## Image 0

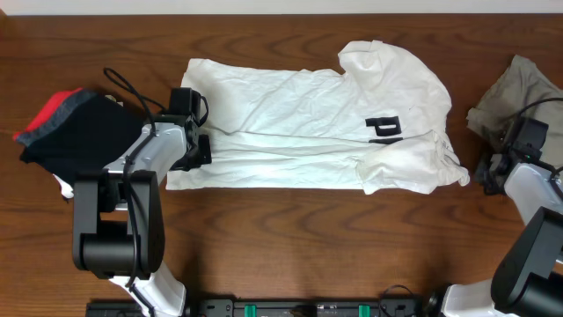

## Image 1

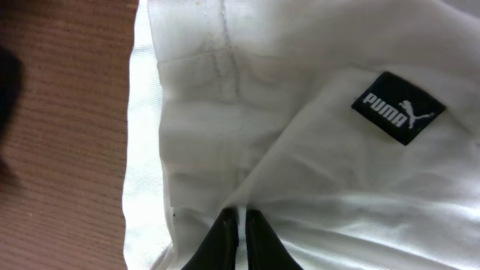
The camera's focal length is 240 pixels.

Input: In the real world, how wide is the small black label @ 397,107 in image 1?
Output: Approximately 0.023 m.
